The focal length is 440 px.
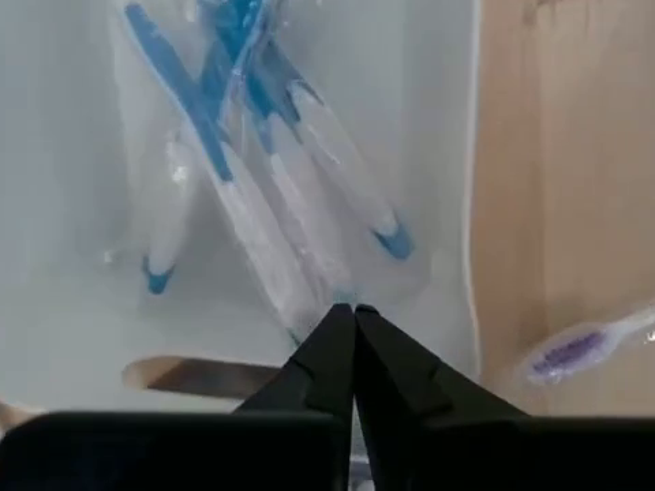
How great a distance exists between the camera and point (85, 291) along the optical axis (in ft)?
0.513

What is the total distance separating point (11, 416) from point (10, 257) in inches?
6.02

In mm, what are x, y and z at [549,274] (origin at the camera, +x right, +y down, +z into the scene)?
(77, 10, 157)

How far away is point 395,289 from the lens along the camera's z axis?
0.540 feet

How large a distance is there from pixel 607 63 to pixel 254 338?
5.89 inches

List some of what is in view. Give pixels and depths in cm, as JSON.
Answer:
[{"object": "purple-headed toothbrush", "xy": [639, 328], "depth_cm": 15.5}]

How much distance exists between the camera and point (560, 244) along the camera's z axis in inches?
6.06

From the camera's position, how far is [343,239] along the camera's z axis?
0.156 metres

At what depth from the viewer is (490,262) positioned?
160 millimetres

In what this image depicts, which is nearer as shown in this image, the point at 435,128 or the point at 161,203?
the point at 435,128

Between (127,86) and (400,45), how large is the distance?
0.102 m

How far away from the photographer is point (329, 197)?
15.3 cm

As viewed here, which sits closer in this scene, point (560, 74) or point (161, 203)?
point (560, 74)

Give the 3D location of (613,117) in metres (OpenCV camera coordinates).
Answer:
(0.090, -0.040, 0.142)

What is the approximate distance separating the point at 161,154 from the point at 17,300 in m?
0.071

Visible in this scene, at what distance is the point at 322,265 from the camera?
6.13 inches

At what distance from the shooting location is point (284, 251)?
0.153 m
